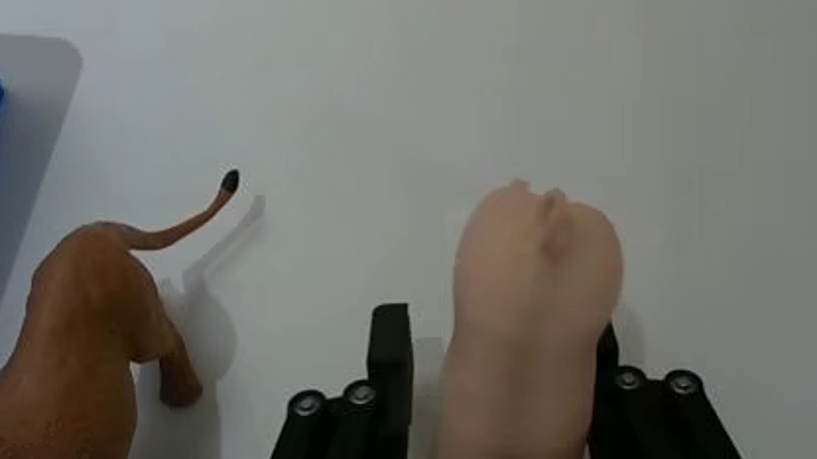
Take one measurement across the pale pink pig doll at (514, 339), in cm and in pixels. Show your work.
True size ≈ 2.7 cm
Endpoints: (453, 332), (596, 349)
Size in the image = sqrt((596 - 453)^2 + (349 - 332)^2) = 144 px
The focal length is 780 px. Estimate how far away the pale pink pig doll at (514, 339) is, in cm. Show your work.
Distance = focal length * true size / size in the image = 780 * 2.7 / 144 = 14.6 cm
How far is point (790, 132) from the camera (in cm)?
22.2
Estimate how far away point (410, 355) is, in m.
0.154
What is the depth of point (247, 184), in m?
0.218
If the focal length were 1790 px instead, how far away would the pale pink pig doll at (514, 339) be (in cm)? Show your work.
Distance = focal length * true size / size in the image = 1790 * 2.7 / 144 = 33.6 cm
